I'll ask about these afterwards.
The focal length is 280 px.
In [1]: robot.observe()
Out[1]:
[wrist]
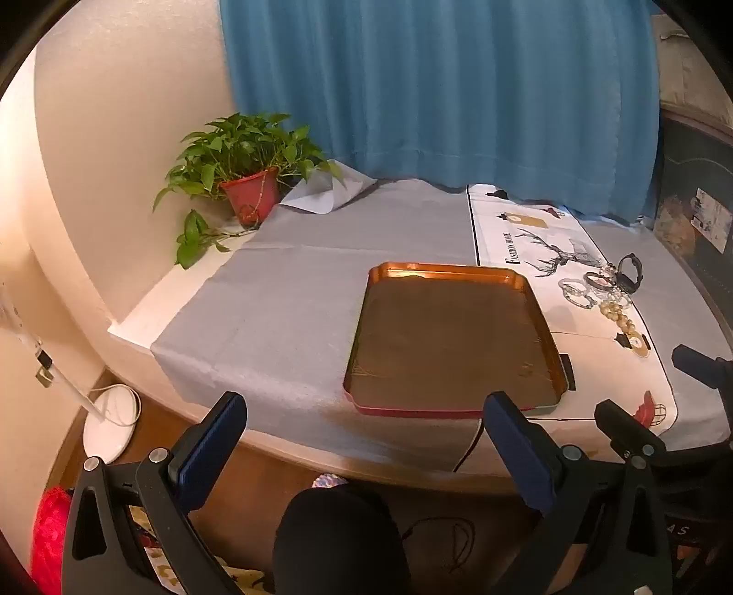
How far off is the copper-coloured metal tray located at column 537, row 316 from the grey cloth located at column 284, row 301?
The grey cloth located at column 284, row 301 and the copper-coloured metal tray located at column 537, row 316 are 14.7 inches apart.
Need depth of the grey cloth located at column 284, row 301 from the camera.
The depth of the grey cloth located at column 284, row 301 is 16.8 inches.
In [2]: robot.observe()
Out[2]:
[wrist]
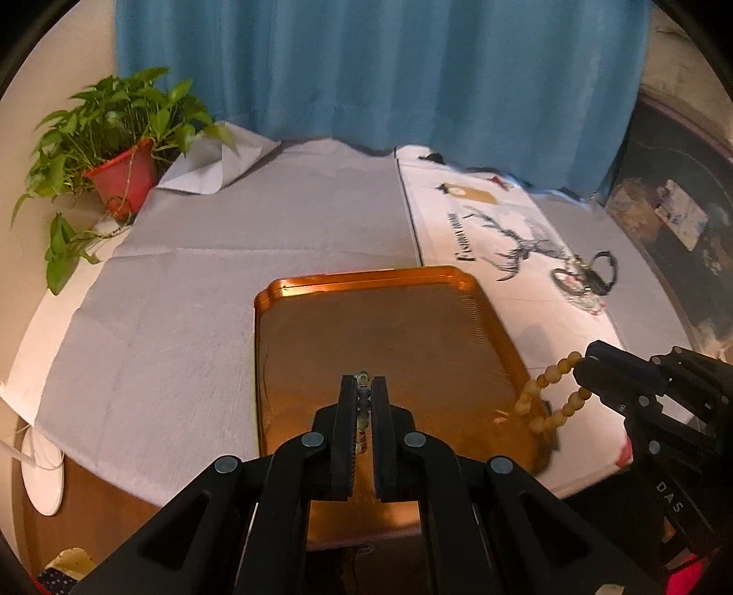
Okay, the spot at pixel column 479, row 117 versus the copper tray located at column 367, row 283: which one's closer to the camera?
Of the spot at pixel column 479, row 117 and the copper tray located at column 367, row 283, the camera is closer to the copper tray located at column 367, row 283.
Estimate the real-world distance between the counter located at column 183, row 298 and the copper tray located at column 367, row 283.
The segment joining the counter located at column 183, row 298 and the copper tray located at column 367, row 283 has a length of 8.7 inches.
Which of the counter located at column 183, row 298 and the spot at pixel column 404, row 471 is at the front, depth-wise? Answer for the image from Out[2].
Between the counter located at column 183, row 298 and the spot at pixel column 404, row 471, the one closer to the camera is the spot at pixel column 404, row 471.
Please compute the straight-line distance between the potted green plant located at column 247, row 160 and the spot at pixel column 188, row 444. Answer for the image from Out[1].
As the crow flies, the potted green plant located at column 247, row 160 to the spot at pixel column 188, row 444 is 26.2 inches.
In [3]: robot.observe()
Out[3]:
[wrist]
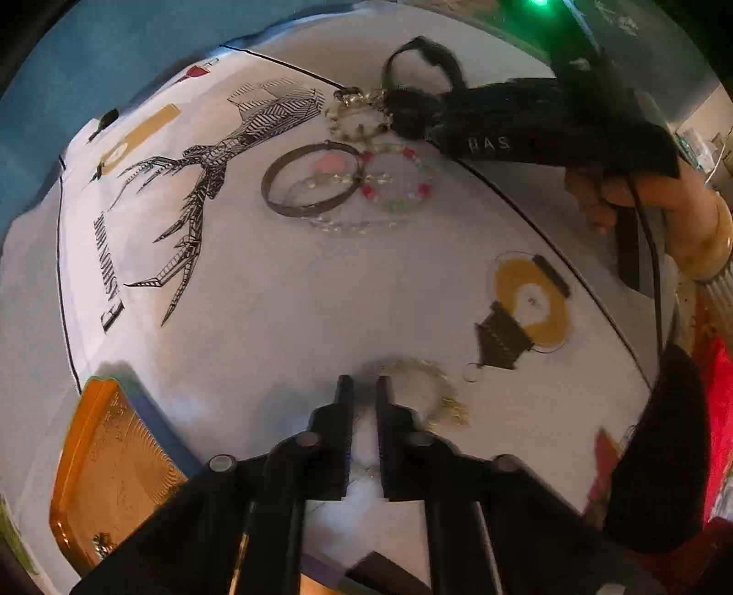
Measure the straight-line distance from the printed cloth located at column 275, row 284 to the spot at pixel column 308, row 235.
The distance separating the printed cloth located at column 275, row 284 and the spot at pixel column 308, row 235 is roughly 1.3 inches.
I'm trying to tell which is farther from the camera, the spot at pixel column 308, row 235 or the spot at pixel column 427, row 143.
As for the spot at pixel column 308, row 235 and the spot at pixel column 427, row 143, the farther away is the spot at pixel column 427, row 143.
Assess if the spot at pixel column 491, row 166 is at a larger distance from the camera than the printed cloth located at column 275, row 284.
Yes.
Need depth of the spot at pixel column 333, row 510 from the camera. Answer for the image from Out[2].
Relative to the camera, the spot at pixel column 333, row 510 sits at a depth of 6.9 inches.
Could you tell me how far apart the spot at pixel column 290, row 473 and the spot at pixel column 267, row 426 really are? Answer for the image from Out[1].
A straight line from the spot at pixel column 290, row 473 to the spot at pixel column 267, row 426 would be 17.2 inches long.
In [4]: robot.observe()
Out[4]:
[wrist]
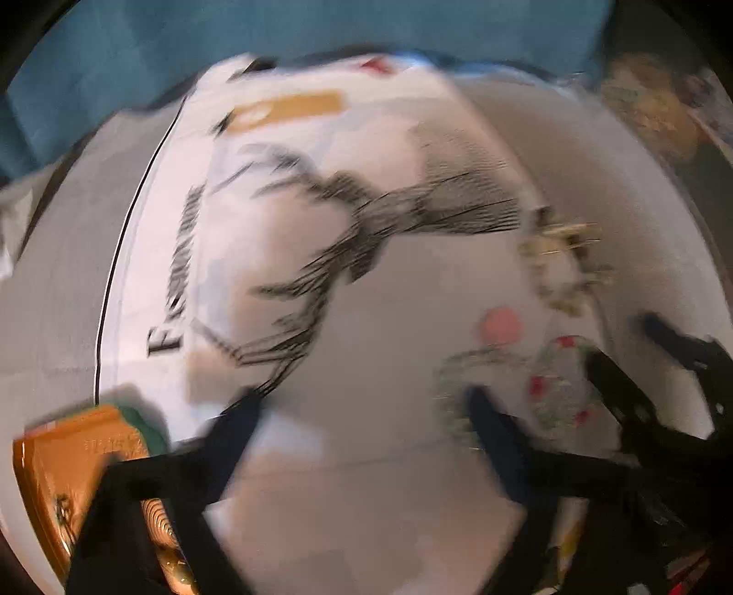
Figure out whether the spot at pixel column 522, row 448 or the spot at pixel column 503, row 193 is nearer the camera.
The nearer to the camera, of the spot at pixel column 503, row 193 and the spot at pixel column 522, row 448, is the spot at pixel column 522, row 448.
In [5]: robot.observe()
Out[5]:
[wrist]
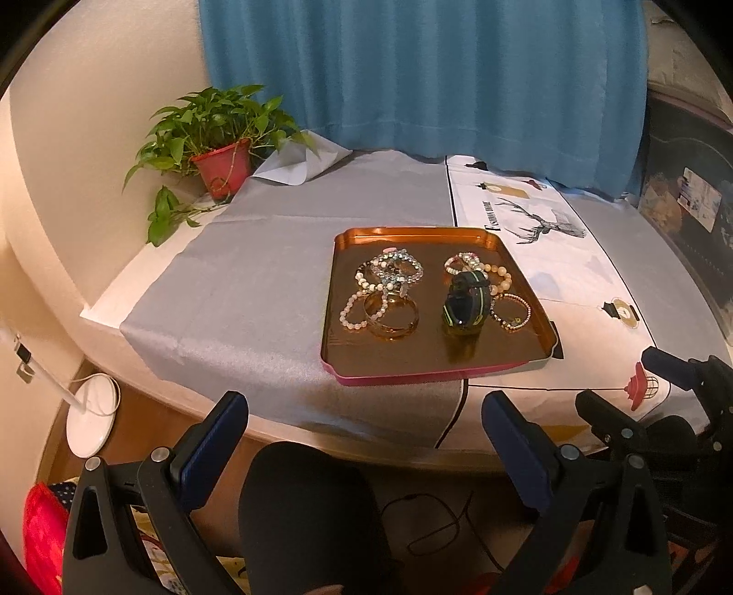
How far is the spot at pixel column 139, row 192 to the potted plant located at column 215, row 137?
The estimated distance from the potted plant located at column 215, row 137 to the spot at pixel column 139, row 192 is 8.6 inches.
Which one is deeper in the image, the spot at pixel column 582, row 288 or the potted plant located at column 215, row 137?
From the camera's viewpoint, the farther of the potted plant located at column 215, row 137 and the spot at pixel column 582, row 288 is the potted plant located at column 215, row 137.
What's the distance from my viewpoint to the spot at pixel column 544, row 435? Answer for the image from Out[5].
The distance between the lens and the spot at pixel column 544, row 435 is 2.8 inches.
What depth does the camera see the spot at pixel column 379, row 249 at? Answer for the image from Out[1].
The spot at pixel column 379, row 249 appears at a camera distance of 20.2 inches.
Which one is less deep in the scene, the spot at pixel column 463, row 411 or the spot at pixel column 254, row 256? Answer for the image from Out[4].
When the spot at pixel column 463, row 411 and the spot at pixel column 254, row 256 are compared by distance to the camera, the closer is the spot at pixel column 463, row 411.
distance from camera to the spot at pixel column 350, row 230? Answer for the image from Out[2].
The spot at pixel column 350, row 230 is at a depth of 15.0 inches.
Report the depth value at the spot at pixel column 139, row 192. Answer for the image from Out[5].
Measured from the camera, the spot at pixel column 139, row 192 is 17.9 inches away.
